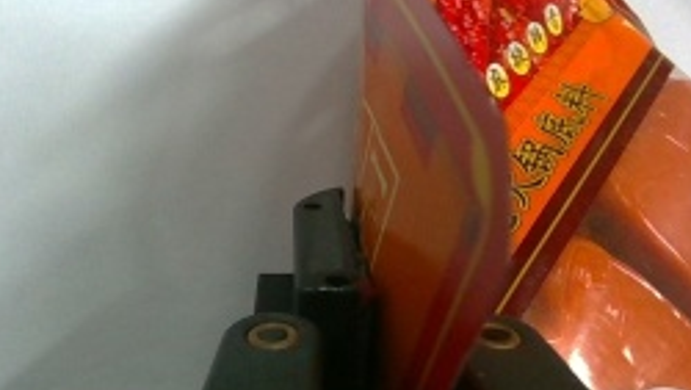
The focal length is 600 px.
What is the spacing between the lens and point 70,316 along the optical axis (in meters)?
0.095

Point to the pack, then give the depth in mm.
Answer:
(440, 167), 71 mm

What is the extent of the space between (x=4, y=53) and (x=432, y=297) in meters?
0.094

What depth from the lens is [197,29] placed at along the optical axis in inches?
5.17

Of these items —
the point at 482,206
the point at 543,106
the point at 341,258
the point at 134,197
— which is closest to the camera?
the point at 482,206

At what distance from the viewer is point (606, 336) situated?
118 millimetres

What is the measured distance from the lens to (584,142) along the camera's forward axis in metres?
0.143

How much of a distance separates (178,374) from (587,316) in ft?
0.256

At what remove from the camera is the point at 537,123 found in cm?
14.6

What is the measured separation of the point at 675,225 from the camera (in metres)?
0.133

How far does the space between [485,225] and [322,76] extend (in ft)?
0.283

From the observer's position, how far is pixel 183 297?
104mm

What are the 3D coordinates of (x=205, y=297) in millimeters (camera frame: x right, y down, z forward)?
(-25, 18, 106)

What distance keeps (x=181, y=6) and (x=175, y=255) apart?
59 millimetres

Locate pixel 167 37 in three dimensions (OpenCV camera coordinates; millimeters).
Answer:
(-38, -34, 127)

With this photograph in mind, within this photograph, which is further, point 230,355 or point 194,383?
point 194,383

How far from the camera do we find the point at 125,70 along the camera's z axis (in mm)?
119

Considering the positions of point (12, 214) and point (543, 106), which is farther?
point (543, 106)
